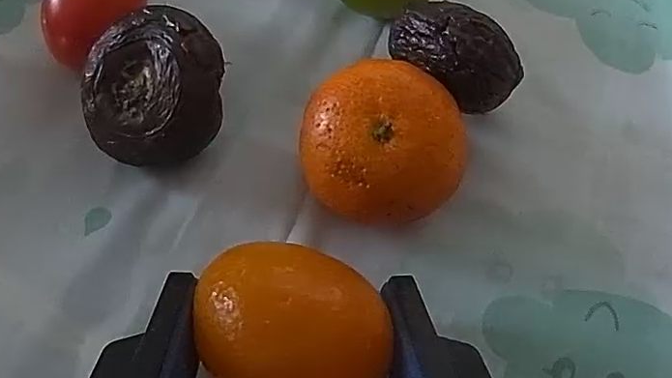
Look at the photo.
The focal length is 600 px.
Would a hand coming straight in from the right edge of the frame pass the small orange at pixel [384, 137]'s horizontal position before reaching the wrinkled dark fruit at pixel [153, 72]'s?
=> yes
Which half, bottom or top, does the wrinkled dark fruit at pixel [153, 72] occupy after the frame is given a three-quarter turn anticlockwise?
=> top
